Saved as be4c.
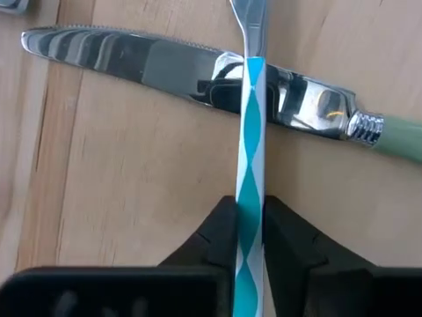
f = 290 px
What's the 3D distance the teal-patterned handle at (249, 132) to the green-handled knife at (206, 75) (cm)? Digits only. 2.5
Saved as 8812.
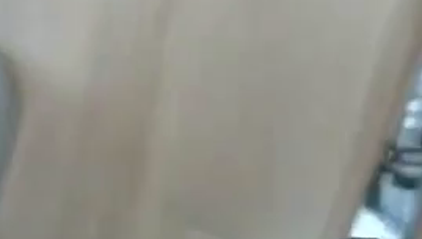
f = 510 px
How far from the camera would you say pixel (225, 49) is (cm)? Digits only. 16.3
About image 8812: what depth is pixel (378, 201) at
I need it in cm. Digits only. 15.5
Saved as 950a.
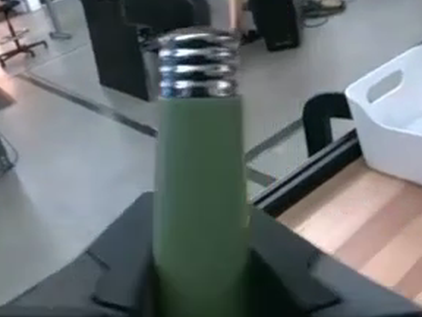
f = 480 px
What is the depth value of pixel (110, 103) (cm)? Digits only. 348.1
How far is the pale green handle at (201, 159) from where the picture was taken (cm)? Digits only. 7.4
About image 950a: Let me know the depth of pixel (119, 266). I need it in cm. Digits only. 6.9
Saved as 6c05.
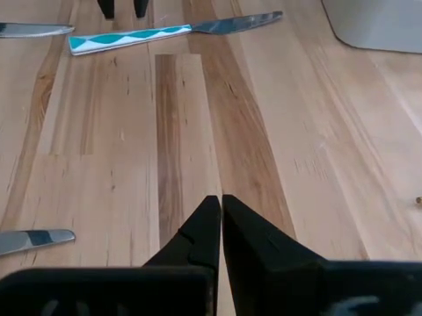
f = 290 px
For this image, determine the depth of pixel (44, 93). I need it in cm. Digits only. 22.9
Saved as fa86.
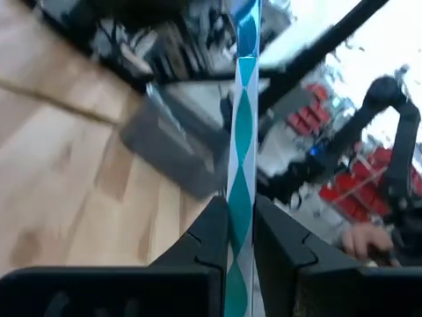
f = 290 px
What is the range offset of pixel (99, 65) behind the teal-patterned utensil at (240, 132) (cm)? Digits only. 43.5
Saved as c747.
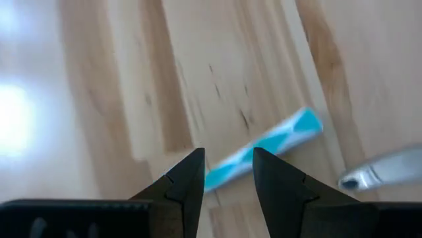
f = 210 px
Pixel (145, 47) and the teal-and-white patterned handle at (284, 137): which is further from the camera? pixel (145, 47)
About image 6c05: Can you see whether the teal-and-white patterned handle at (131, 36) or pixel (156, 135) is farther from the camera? teal-and-white patterned handle at (131, 36)
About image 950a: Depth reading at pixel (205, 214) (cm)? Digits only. 7.4
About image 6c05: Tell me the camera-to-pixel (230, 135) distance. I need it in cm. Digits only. 22.9
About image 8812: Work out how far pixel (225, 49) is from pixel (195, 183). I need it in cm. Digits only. 4.4
